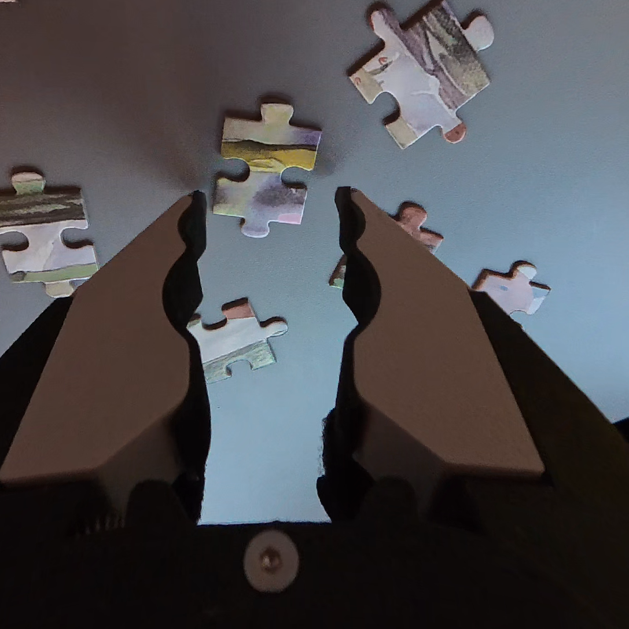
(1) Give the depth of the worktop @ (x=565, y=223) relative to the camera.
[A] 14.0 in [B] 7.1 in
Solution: [B]
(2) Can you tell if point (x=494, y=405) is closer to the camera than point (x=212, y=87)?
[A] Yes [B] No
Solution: [A]
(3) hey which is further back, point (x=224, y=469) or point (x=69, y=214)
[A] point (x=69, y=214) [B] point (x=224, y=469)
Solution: [B]
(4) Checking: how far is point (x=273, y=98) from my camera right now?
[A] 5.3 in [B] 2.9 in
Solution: [A]
